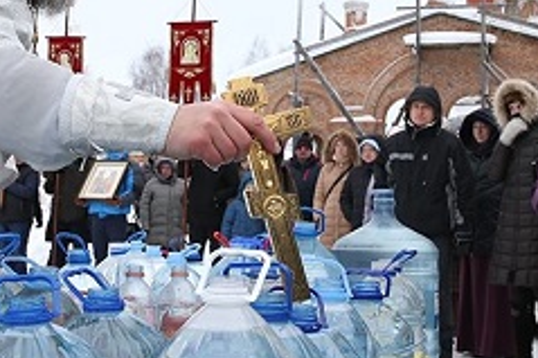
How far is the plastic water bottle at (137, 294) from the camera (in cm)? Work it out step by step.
Opposite edges: (134, 261), (150, 326)
Actual size ≈ 13.6 cm
Apparent size = √((150 − 134)² + (326 − 261)²) = 67 px
Focal length ≈ 890 px
Distance from the camera = focal length × actual size / apparent size = 890 × 13.6 / 67 = 180.7 cm
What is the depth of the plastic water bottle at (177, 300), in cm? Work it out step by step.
Opposite edges: (169, 254), (177, 331)
Actual size ≈ 15.7 cm
Apparent size = √((177 − 169)² + (331 − 254)²) = 77 px
Distance from the camera = focal length × actual size / apparent size = 890 × 15.7 / 77 = 181.5 cm
